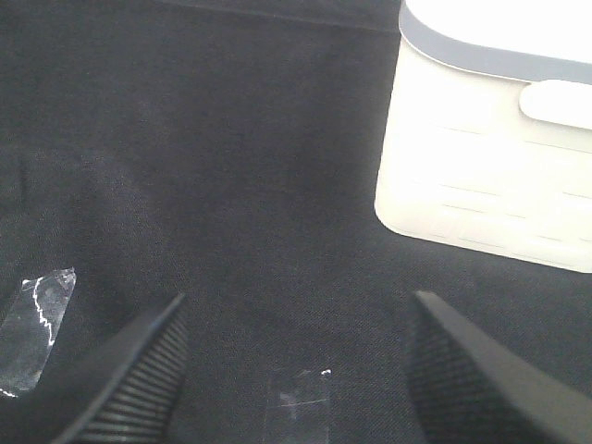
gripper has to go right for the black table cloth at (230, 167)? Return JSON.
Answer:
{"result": false}
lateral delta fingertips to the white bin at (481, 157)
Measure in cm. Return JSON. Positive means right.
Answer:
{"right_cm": 13.9}
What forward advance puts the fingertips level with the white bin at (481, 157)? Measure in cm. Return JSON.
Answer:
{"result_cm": 22.3}
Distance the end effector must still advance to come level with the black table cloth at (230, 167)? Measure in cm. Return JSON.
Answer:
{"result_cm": 36.1}
